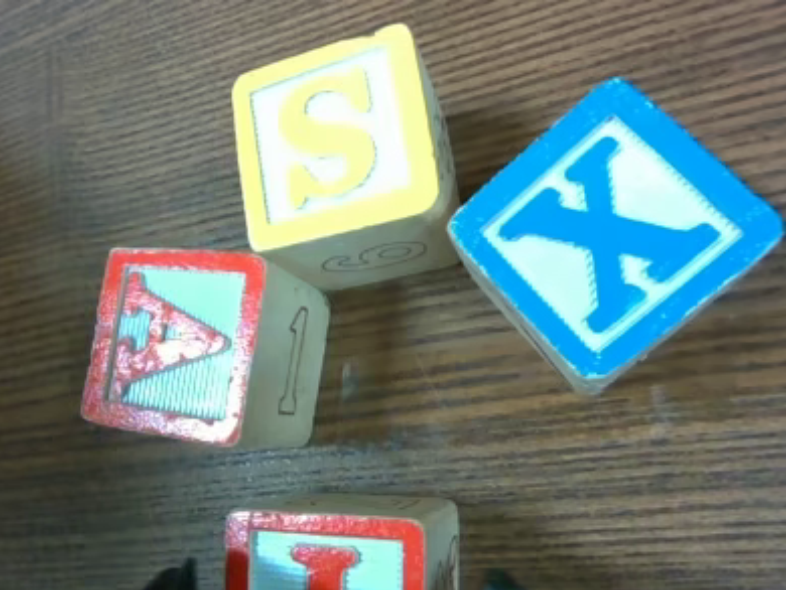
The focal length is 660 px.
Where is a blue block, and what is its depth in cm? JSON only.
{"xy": [609, 232], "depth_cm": 8.3}
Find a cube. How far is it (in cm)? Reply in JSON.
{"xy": [339, 123], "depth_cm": 9.7}
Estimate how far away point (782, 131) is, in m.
0.104
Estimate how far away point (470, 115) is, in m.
0.121
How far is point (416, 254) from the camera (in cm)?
10.9
